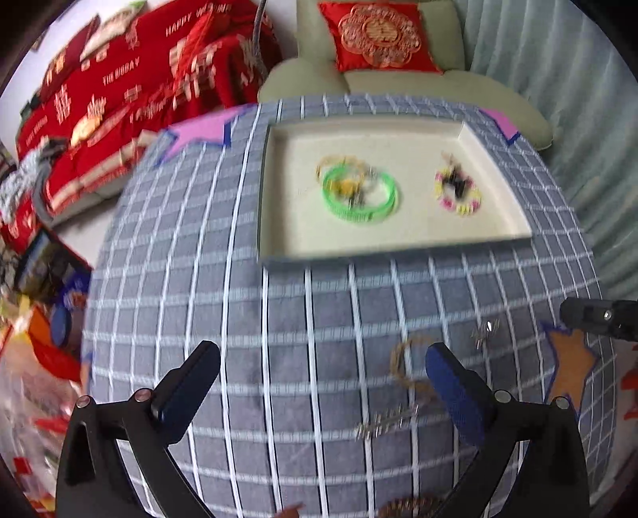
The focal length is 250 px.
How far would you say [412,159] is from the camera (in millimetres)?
208

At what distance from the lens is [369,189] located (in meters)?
0.201

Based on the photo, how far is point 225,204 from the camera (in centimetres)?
21.3

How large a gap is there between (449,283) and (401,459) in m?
0.143

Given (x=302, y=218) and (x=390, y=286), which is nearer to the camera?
(x=390, y=286)

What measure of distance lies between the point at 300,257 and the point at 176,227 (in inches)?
5.29

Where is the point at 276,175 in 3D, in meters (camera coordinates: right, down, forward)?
(-0.042, -0.089, 0.210)

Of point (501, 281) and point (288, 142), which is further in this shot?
point (288, 142)

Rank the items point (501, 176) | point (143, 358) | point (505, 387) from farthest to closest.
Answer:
point (501, 176)
point (143, 358)
point (505, 387)

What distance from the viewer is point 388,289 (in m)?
0.178

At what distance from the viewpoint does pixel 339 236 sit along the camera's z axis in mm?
192

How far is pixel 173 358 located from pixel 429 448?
22.2cm

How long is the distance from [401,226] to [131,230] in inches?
11.30

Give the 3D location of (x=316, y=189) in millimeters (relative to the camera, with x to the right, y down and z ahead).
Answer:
(-5, -72, 205)

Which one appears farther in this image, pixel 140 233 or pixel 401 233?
pixel 140 233

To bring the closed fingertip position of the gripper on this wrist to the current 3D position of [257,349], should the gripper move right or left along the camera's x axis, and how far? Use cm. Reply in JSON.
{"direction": "left", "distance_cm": 4.8}

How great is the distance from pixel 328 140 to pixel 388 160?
2.52 inches

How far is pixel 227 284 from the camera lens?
190 mm

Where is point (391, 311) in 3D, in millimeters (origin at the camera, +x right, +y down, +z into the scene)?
(51, 29, 173)

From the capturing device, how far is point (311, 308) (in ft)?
0.588

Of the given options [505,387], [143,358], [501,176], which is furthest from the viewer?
[501,176]

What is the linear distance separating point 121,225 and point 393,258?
307mm

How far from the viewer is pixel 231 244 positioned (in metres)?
0.200

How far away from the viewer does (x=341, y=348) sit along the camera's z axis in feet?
0.554

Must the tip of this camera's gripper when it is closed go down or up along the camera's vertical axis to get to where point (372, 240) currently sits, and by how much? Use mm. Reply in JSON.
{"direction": "up", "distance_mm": 60}

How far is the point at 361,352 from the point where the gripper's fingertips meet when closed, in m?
0.051

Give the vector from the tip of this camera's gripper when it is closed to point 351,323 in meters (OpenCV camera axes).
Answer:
(0.021, 0.002, 0.043)
